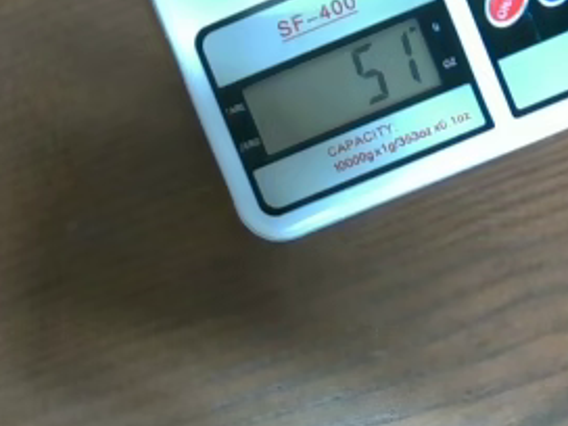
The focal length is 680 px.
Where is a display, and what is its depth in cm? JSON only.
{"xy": [374, 72], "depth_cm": 18.4}
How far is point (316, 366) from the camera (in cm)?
19.6
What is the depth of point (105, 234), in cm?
20.2
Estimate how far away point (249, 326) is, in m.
0.198
